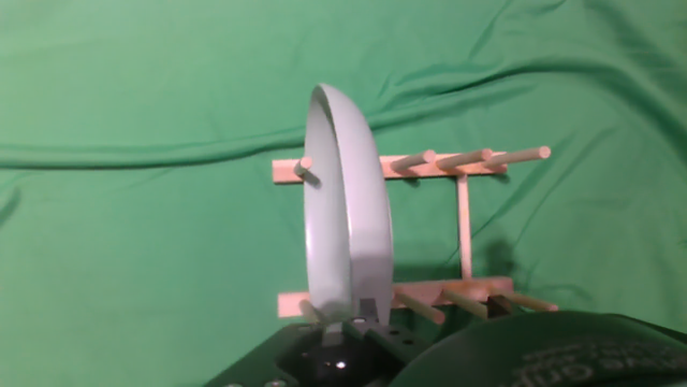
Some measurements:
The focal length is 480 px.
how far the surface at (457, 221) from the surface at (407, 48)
0.165 metres
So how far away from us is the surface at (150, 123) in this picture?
0.400 metres, roughly.
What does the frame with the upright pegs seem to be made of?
Wood
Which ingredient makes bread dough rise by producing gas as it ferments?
Yeast
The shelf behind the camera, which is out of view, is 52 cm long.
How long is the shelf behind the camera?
52 cm
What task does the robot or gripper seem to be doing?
It seems to be putting a dish into a rack or taking it out.
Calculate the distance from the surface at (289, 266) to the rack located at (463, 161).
About 0.171 metres.
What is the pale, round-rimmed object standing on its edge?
A plate or shallow bowl
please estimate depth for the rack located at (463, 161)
0.371 metres or so.
